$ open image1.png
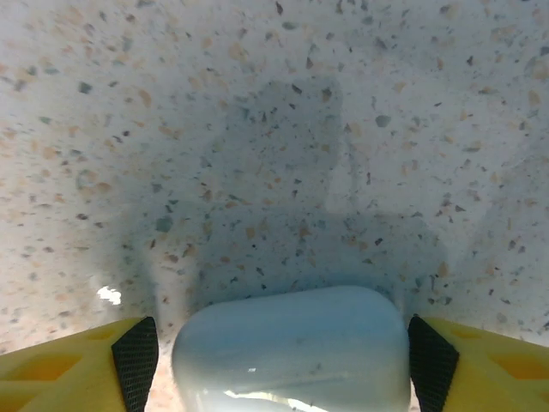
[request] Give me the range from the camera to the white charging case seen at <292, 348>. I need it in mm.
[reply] 80
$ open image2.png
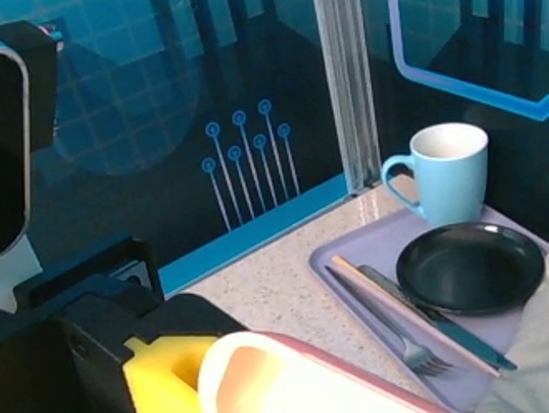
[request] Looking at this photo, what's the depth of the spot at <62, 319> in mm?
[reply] 137
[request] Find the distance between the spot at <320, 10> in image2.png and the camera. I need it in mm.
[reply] 807
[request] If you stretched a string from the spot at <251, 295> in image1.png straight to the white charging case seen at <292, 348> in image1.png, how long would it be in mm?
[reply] 21
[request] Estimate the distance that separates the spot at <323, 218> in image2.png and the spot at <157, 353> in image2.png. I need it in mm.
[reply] 695
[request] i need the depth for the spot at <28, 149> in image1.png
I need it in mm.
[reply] 86
